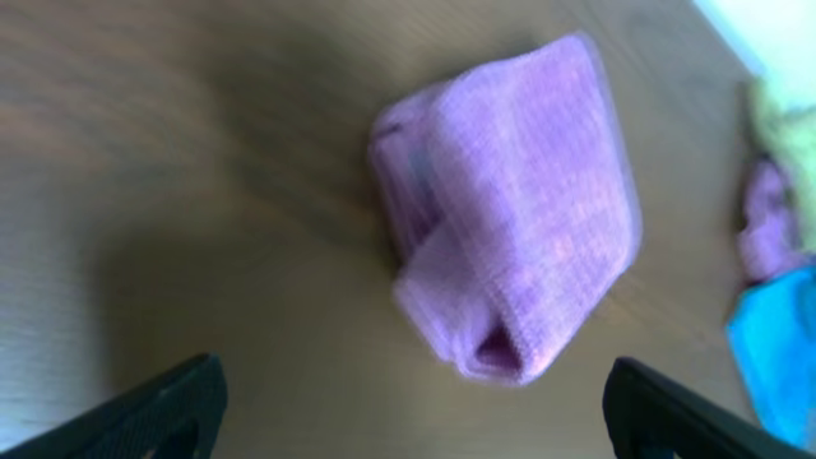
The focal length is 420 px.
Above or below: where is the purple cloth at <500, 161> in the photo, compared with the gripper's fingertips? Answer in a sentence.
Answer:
The purple cloth at <500, 161> appears above the gripper's fingertips in the photo.
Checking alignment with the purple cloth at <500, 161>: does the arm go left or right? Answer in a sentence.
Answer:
To line up with the purple cloth at <500, 161>, the gripper must shift right.
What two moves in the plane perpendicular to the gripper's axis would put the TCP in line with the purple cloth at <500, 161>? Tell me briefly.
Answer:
Go 37 mm right and 22 mm up.
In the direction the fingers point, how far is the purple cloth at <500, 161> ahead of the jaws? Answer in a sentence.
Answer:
The approach depth from the fingertips to the purple cloth at <500, 161> is about 95 mm.
